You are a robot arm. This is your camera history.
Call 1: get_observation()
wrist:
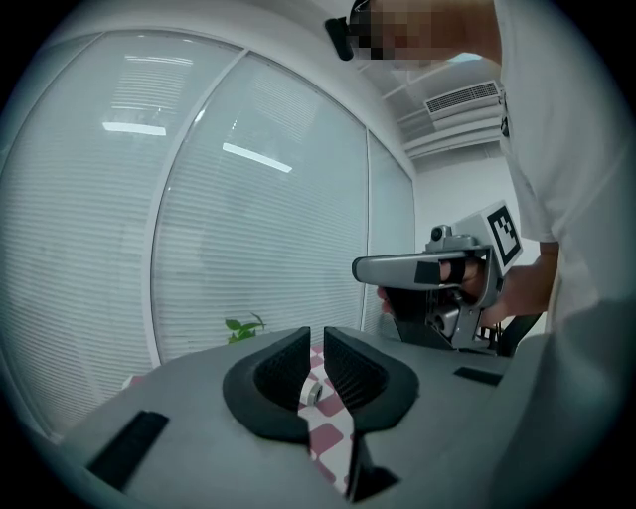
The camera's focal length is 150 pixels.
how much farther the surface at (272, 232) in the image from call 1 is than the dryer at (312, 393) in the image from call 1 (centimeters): 27.4
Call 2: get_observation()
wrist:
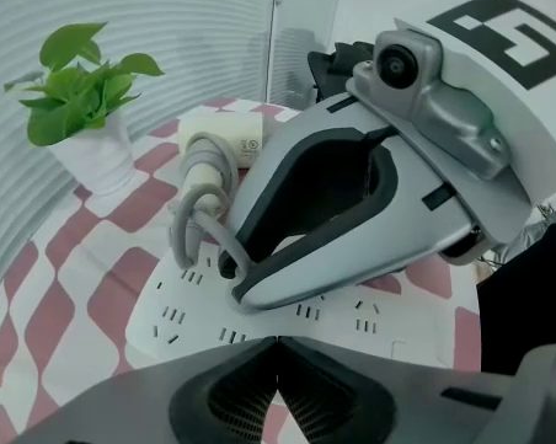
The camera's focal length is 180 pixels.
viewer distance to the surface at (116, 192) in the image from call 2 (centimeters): 21.2
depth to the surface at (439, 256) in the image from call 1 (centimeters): 10.6
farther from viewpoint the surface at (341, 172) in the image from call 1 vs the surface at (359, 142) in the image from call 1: surface at (359, 142) in the image from call 1
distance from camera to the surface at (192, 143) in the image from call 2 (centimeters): 18.6
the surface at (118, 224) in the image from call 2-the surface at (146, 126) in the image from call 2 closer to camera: surface at (118, 224) in the image from call 2
